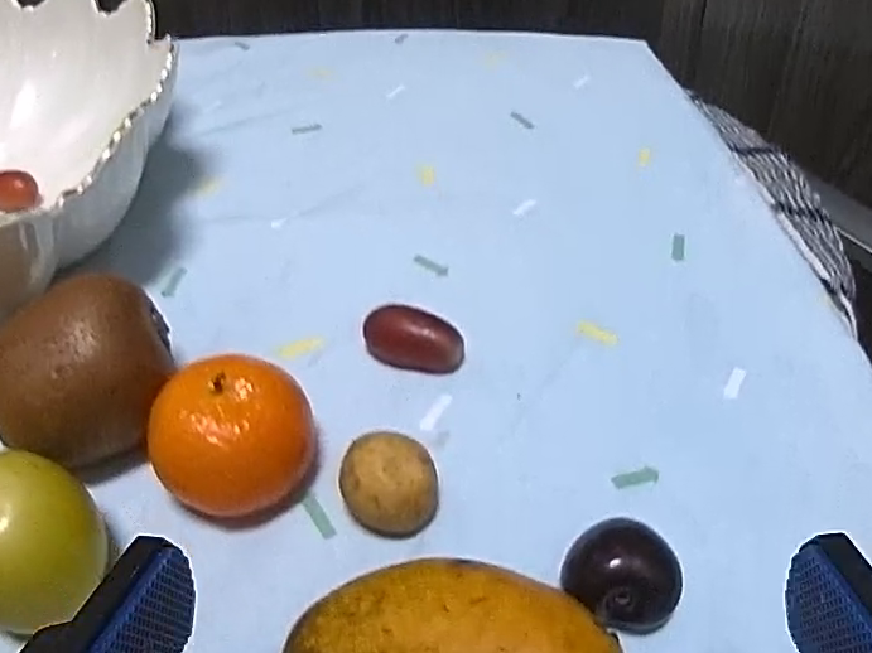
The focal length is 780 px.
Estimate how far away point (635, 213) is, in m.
0.312
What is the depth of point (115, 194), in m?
0.247
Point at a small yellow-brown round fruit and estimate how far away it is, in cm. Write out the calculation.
Location: (389, 485)
Endpoints: (388, 431), (388, 535)
Span in pixels = 535 - 431 = 104 px
True span ≈ 2.7 cm
Depth = focal length * true span / span in pixels = 780 * 2.7 / 104 = 20.2 cm
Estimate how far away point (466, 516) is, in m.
0.210
